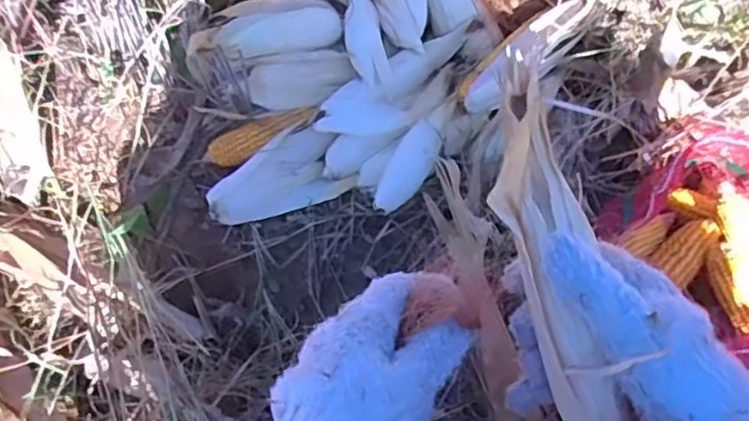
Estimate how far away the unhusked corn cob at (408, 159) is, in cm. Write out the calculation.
Edge pixels: (440, 119), (386, 212)
Real span ≈ 13.1 cm
Apparent span = sqrt((440 - 386)^2 + (212 - 119)^2) = 108 px
Focal length ≈ 660 px
Distance = focal length * real span / apparent span = 660 * 13.1 / 108 = 80.1 cm
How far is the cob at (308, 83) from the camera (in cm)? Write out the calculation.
Edge pixels: (248, 87), (354, 70)
Real span ≈ 13.8 cm
Apparent span = sqrt((354 - 248)^2 + (87 - 70)^2) = 107 px
Distance = focal length * real span / apparent span = 660 * 13.8 / 107 = 85.1 cm
